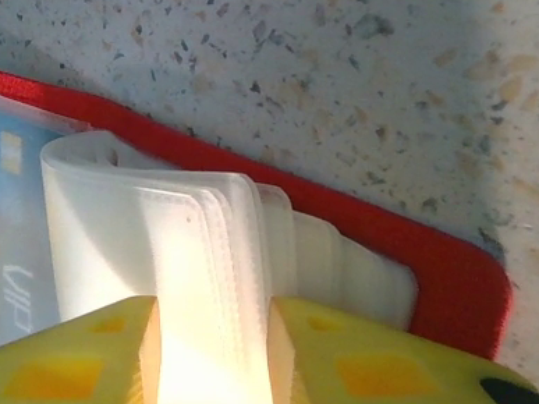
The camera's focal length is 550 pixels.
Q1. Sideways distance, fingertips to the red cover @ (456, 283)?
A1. In the left-right direction, the red cover @ (456, 283) is displaced from the claw by 0.034 m to the right.

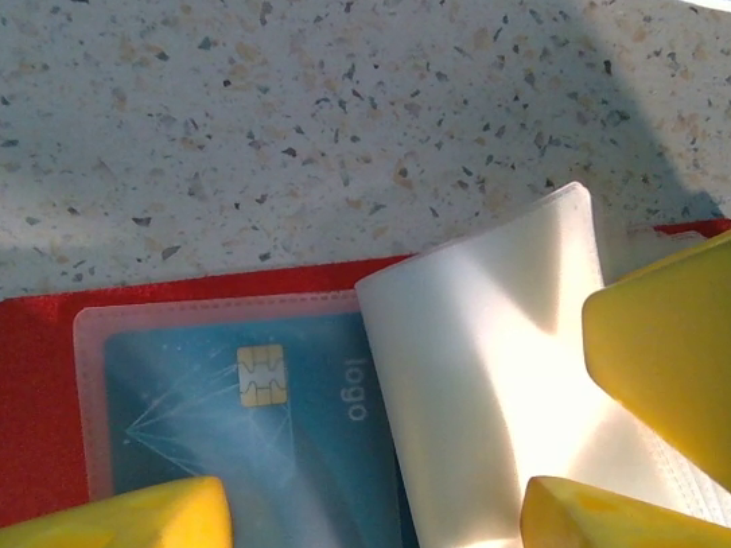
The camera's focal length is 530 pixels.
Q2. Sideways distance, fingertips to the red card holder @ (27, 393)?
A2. In the left-right direction, the red card holder @ (27, 393) is displaced from the claw by 0.060 m to the left.

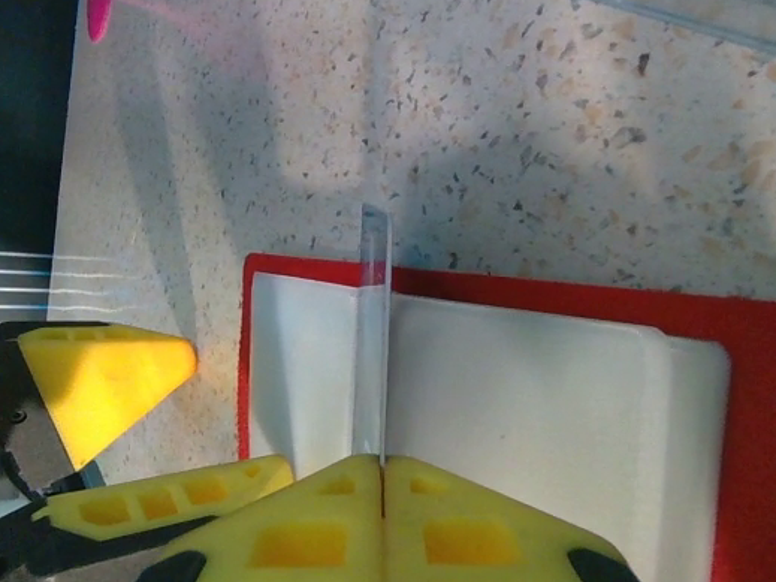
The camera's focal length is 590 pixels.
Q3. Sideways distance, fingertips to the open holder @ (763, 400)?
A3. In the left-right direction, the open holder @ (763, 400) is displaced from the claw by 0.050 m to the right.

